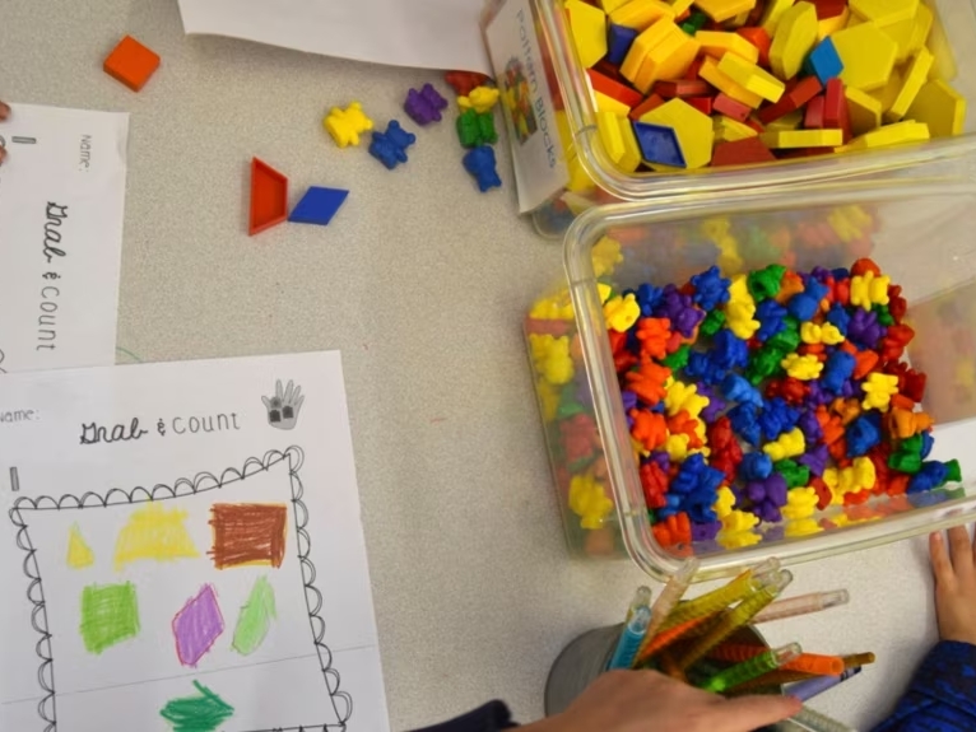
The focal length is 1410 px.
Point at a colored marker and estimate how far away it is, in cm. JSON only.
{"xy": [735, 618], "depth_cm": 60.9}
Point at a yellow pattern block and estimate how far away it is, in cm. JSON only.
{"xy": [889, 136], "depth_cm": 73.8}
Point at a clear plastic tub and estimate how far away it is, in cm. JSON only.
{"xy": [948, 348], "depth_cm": 77.9}
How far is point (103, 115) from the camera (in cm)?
71.5
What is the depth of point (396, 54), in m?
0.757
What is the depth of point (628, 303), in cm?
72.0
